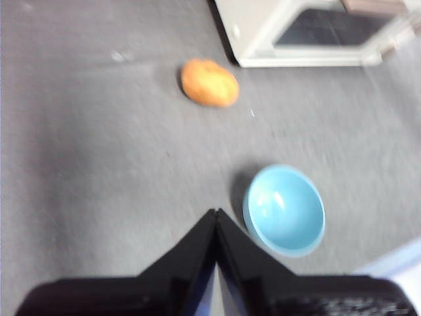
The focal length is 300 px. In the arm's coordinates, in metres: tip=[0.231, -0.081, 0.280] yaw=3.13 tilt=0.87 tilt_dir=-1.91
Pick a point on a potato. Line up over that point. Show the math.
Potato: pixel (208, 83)
Spot straight below the gripper: (135, 279)
Offset right in the picture: about 0.069 m
Offset up in the picture: about 0.265 m
Picture right, in the arm's axes = (cos(yaw), sin(yaw)) = (cos(3.13), sin(3.13)) = (-1.000, 0.012)
Picture up, in the arm's axes = (-sin(yaw), cos(yaw)) = (-0.012, -1.000)
Move = offset right * picture right + offset up * picture up = 0.069 * (-1.000, 0.012) + 0.265 * (-0.012, -1.000) = (-0.072, -0.264) m
Target = tip + move = (0.231, -0.081) + (-0.072, -0.264) = (0.159, -0.345) m
Length of the move = sqrt((-0.072)^2 + (-0.264)^2) = 0.274 m
Lined up already (within 0.02 m)? 0.274 >= 0.02, so no
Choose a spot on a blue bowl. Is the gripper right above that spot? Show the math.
Blue bowl: pixel (284, 209)
Spot straight below the gripper: (135, 279)
Offset right in the picture: about 0.207 m
Offset up in the picture: about 0.099 m
Picture right, in the arm's axes = (cos(yaw), sin(yaw)) = (cos(3.13), sin(3.13)) = (-1.000, 0.012)
Picture up, in the arm's axes = (-sin(yaw), cos(yaw)) = (-0.012, -1.000)
Move = offset right * picture right + offset up * picture up = 0.207 * (-1.000, 0.012) + 0.099 * (-0.012, -1.000) = (-0.208, -0.097) m
Target = tip + move = (0.231, -0.081) + (-0.208, -0.097) = (0.023, -0.178) m
Length of the move = sqrt((-0.208)^2 + (-0.097)^2) = 0.230 m
Lined up (within 0.02 m)? 0.230 >= 0.02, so no
